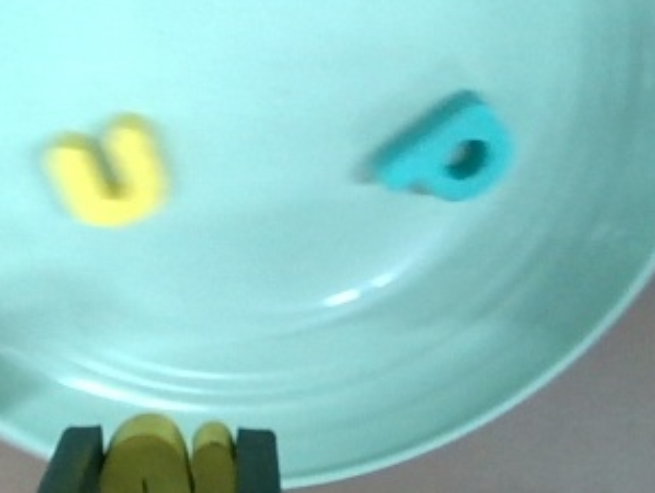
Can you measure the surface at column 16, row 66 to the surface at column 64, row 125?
approx. 1.8 cm

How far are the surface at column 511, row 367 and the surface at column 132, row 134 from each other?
approx. 12.1 cm

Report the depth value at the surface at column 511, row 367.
approx. 24.0 cm

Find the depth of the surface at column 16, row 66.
approx. 17.6 cm

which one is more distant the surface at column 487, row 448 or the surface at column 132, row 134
the surface at column 487, row 448

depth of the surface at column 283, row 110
approx. 19.9 cm

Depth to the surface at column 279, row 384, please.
approx. 24.1 cm

